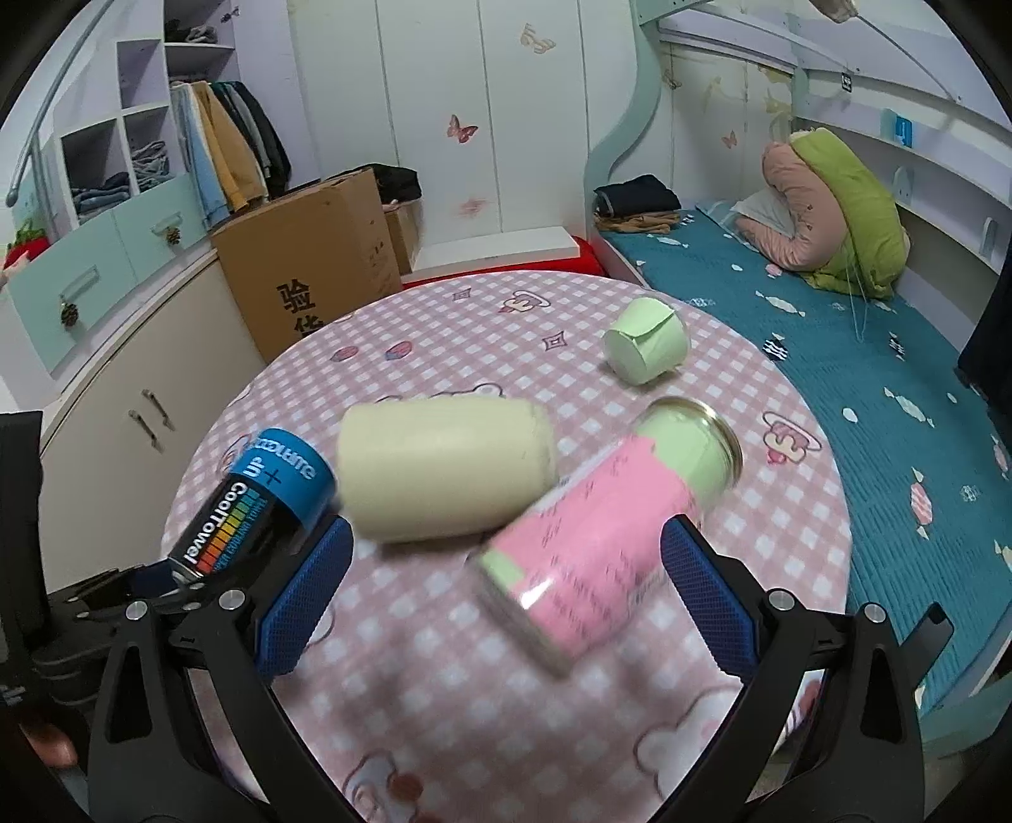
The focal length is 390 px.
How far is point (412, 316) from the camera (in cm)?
43.4
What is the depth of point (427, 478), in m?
0.178
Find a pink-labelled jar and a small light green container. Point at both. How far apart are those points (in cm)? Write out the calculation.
Pink-labelled jar: at (601, 532), depth ≈ 14.1 cm
Small light green container: at (646, 349), depth ≈ 26.3 cm
Gap in the image plane ≈ 10.9 cm
Depth gap = 26.3 - 14.1 = 12.2 cm
Distance = sqrt(gap in the image plane^2 + depth gap^2) = sqrt(10.9^2 + 12.2^2) = 16.4 cm
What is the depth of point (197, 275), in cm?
77.4
